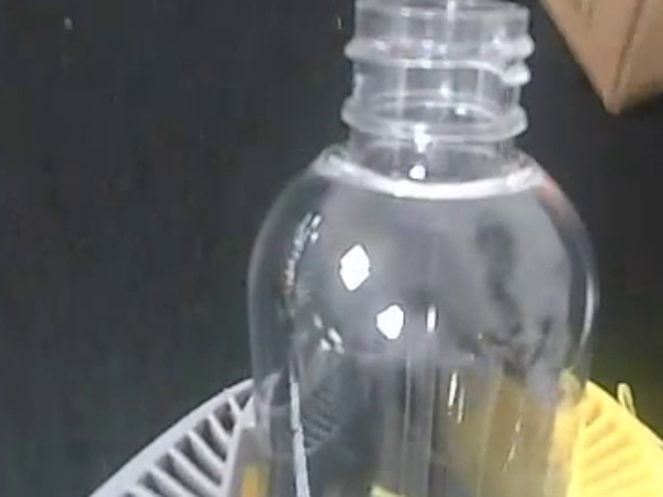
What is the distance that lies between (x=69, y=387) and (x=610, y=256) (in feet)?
0.50

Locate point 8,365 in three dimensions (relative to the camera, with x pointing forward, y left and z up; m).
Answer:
(0.245, 0.091, -0.033)

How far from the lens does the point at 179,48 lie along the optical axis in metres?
0.28

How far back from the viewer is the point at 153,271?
248 millimetres

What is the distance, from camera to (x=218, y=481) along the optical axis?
0.351 feet

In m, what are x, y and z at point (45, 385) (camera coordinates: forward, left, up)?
(0.240, 0.079, -0.038)

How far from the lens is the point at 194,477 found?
10.7 cm

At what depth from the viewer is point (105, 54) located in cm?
28.7

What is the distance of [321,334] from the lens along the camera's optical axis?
0.10m

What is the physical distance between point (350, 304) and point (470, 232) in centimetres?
1.7

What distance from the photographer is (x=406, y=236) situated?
0.10 m

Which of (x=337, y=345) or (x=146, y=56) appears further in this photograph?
(x=146, y=56)

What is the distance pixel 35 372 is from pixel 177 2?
0.13 metres

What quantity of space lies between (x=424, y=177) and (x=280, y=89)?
0.17 meters

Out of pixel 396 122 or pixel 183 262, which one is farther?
pixel 183 262

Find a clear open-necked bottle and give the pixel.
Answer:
(418, 404)

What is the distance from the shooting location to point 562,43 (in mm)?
247
